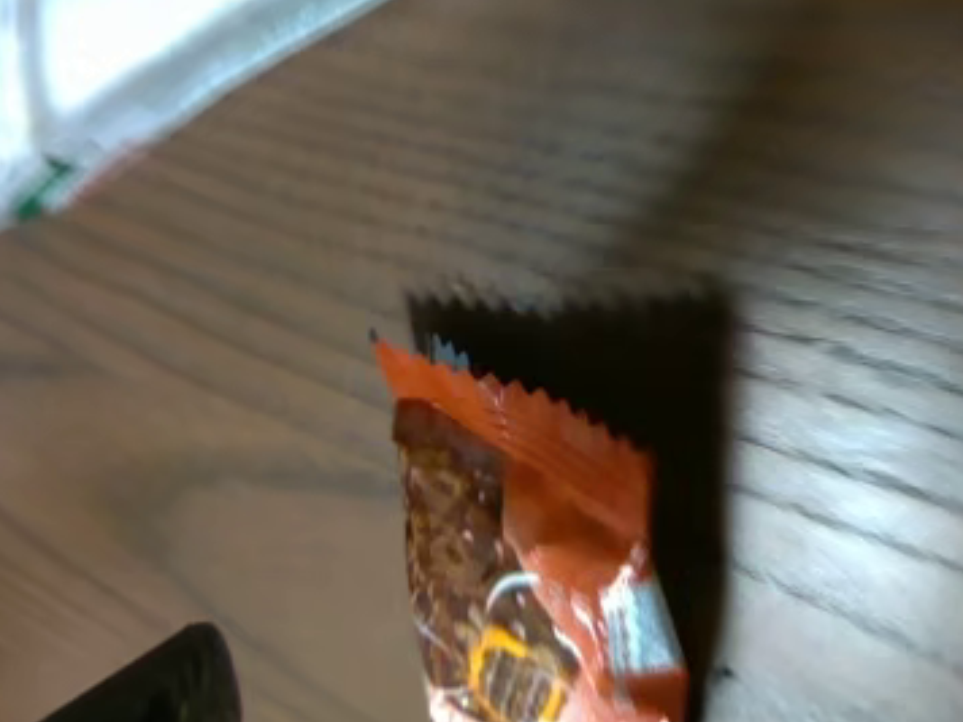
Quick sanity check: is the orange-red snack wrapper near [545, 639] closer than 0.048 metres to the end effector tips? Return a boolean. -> true
